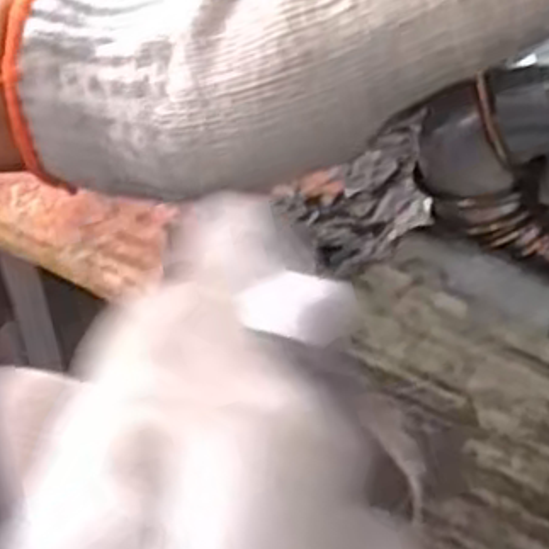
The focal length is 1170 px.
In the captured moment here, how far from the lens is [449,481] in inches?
10.02

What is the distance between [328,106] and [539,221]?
6.8 cm

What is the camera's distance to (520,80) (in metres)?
0.228

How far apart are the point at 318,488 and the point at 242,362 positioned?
2.4cm

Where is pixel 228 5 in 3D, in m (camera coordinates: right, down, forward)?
(-0.009, -0.052, 0.221)

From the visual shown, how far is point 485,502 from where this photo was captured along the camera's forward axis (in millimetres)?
253

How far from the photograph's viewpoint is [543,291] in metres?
0.254

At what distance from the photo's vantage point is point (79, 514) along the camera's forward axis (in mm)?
173

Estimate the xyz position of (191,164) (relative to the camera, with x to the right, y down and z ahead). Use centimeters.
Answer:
(-1.7, -2.2, 23.5)

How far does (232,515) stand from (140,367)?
0.035 meters

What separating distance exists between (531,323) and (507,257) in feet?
0.052

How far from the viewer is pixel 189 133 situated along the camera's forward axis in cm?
22.9

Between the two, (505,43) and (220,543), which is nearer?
(220,543)

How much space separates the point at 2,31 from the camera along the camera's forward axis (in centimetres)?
24.4

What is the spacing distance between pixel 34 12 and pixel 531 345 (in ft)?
0.414

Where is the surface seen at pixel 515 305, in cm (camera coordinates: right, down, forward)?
(5.1, 0.6, 25.5)

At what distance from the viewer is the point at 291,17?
0.210 metres

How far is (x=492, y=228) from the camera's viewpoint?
258 mm
